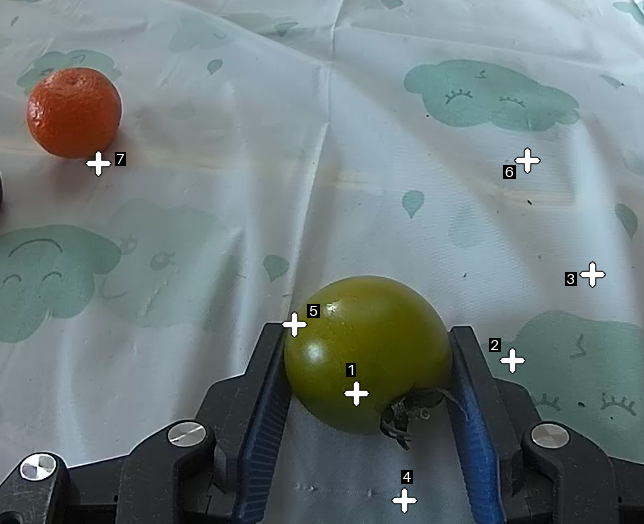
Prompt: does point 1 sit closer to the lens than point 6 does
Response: yes

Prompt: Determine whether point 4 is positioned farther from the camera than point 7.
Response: no

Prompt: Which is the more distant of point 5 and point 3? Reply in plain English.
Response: For point 5 versus point 3, the deeper object is point 3.

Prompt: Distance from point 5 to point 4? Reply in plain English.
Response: From point 4 to point 5 it is 49 mm.

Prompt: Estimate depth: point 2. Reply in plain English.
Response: Point 2 lies at roughly 125 mm from the camera.

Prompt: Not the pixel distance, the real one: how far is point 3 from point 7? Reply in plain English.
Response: Point 3 and point 7 sit about 176 mm from each other.

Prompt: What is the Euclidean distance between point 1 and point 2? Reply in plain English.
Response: The estimated distance from point 2 to point 1 is 50 mm.

